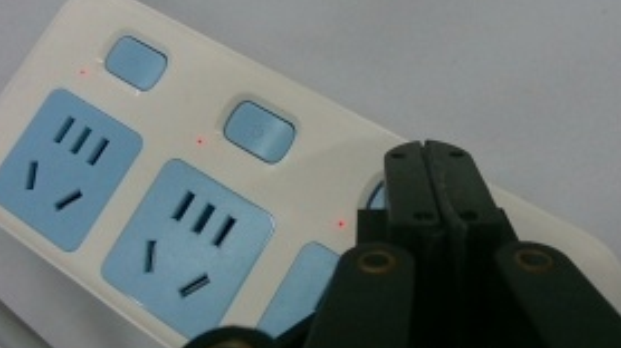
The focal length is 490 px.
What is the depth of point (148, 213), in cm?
11.9
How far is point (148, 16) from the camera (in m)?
0.13
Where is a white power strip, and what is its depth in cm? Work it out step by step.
Position in the image: (177, 175)
Endpoints: (103, 300), (234, 53)
Size in pixels = √((234 − 103)² + (300 − 53)²) = 280 px
Real size ≈ 6.8 cm
Depth = focal length × real size ÷ size in pixels = 490 × 6.8 ÷ 280 = 11.9 cm
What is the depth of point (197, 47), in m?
0.13
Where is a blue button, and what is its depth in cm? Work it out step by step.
Position in the image: (135, 63)
Endpoints: (125, 81), (146, 44)
Size in pixels = √((146 − 125)² + (81 − 44)²) = 43 px
Real size ≈ 1.1 cm
Depth = focal length × real size ÷ size in pixels = 490 × 1.1 ÷ 43 = 12.5 cm
